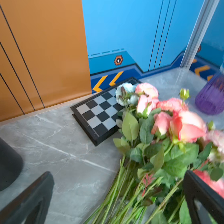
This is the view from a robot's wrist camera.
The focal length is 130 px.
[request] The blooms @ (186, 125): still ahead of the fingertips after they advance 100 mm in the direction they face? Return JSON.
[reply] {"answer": true}
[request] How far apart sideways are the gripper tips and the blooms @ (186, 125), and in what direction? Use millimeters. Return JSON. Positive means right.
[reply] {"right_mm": 132}
